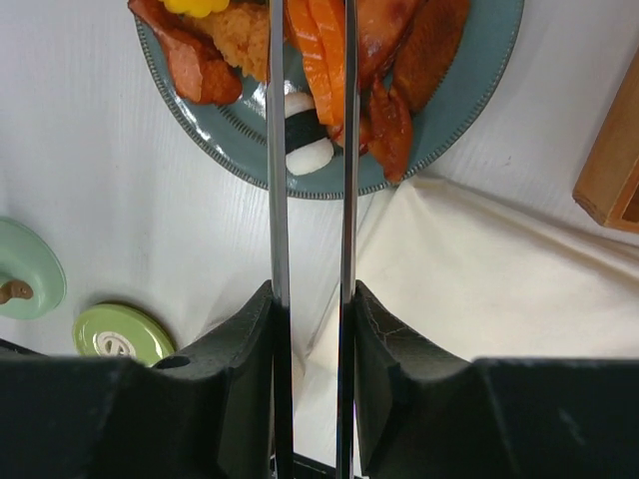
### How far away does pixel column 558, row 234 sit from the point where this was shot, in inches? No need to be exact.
around 10 inches

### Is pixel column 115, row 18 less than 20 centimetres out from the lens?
no

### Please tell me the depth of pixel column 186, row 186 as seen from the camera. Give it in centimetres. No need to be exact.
around 31 centimetres

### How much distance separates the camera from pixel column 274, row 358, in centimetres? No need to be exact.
around 8 centimetres

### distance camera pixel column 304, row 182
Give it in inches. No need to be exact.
around 10 inches

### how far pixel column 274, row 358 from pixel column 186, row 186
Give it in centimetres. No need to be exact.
around 26 centimetres

